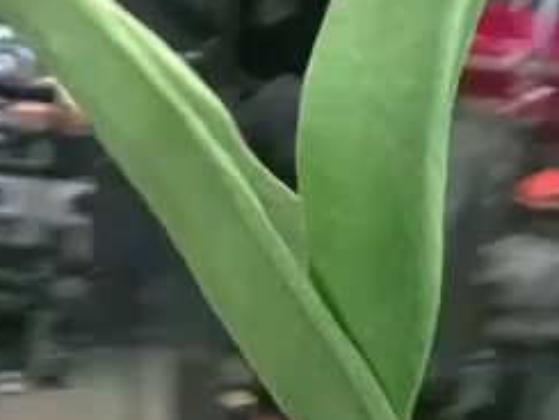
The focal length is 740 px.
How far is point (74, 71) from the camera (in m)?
0.08
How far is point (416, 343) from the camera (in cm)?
9.0
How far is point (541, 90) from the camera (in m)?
4.23
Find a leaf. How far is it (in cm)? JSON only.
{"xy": [379, 115], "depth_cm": 8.5}
